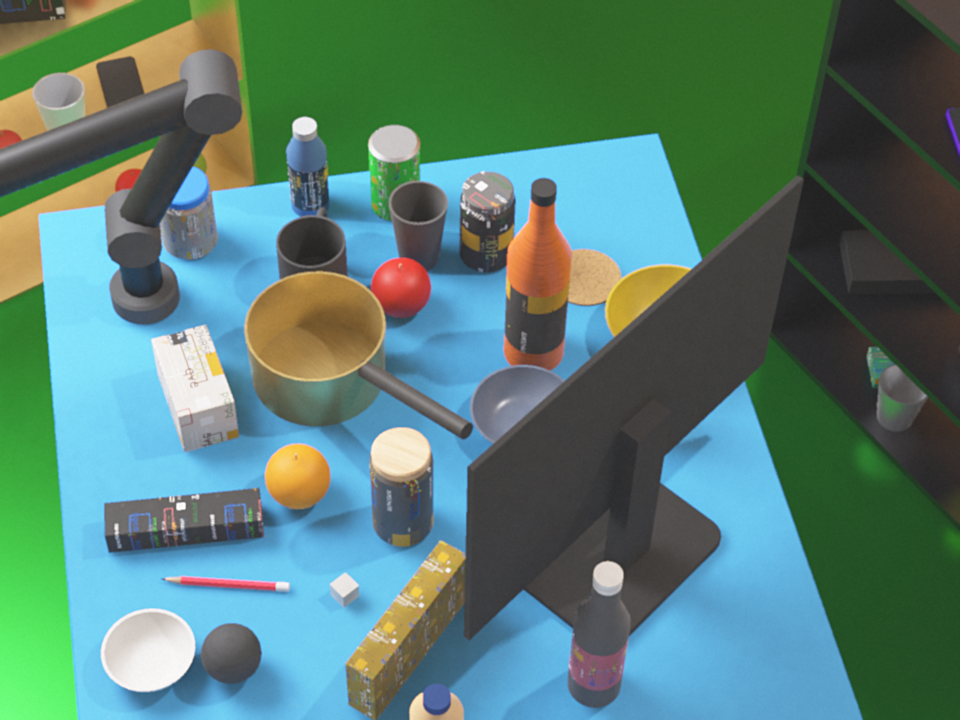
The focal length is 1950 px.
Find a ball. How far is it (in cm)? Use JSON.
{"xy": [231, 653], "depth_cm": 211.6}
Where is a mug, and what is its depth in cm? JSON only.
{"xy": [311, 246], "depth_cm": 252.6}
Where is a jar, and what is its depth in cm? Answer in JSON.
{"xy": [401, 487], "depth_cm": 217.4}
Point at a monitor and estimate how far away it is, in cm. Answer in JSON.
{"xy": [624, 442], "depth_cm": 205.1}
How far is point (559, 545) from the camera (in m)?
2.11
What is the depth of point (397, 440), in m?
2.19
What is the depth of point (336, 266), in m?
2.45
